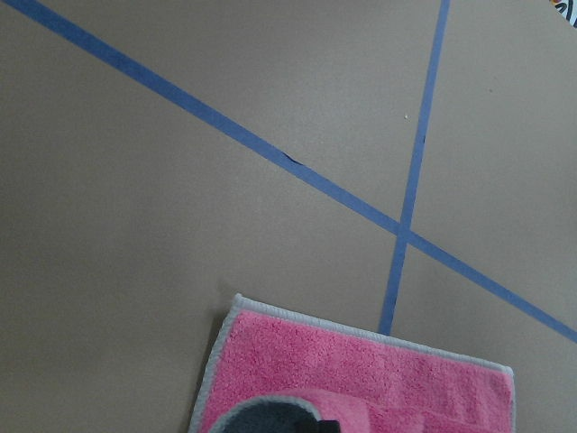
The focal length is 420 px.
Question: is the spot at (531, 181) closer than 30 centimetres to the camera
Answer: no

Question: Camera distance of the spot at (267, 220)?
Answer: roughly 24.0 centimetres

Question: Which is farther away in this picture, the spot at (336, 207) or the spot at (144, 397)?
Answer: the spot at (336, 207)

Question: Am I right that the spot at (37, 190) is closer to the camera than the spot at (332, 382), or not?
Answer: yes

